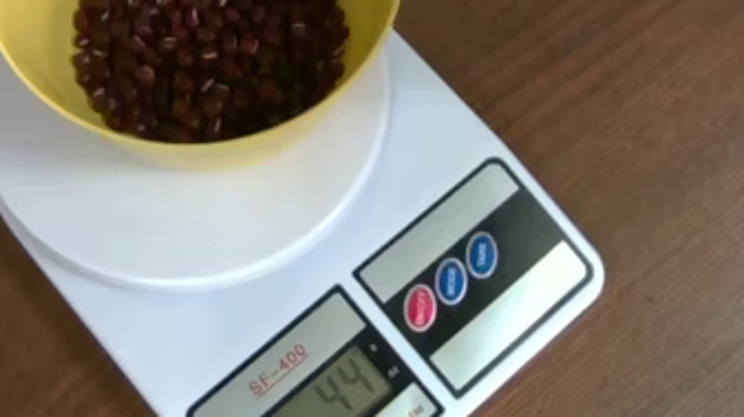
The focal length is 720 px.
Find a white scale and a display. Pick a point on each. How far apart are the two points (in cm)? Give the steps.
White scale: pixel (316, 292), depth ≈ 24.3 cm
Display: pixel (325, 409), depth ≈ 23.8 cm
Gap across the image ≈ 3.9 cm
Depth gap = 24.3 − 23.8 = 0.5 cm
Distance = √(gap across the image² + depth gap²) = √(3.9² + 0.5²) = 3.9 cm
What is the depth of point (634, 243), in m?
0.271
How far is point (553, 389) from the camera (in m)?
0.259
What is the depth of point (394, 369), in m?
0.242
